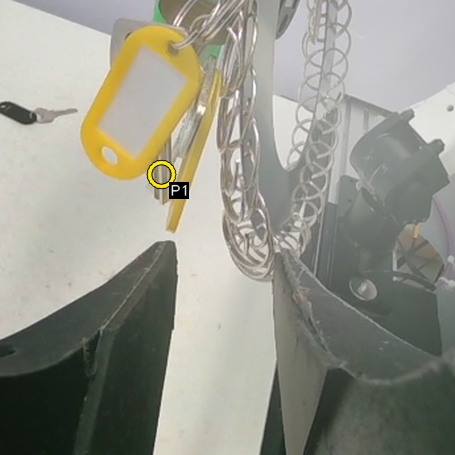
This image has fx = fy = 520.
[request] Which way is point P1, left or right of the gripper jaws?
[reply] left
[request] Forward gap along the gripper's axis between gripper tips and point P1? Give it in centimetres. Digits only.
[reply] 1.3
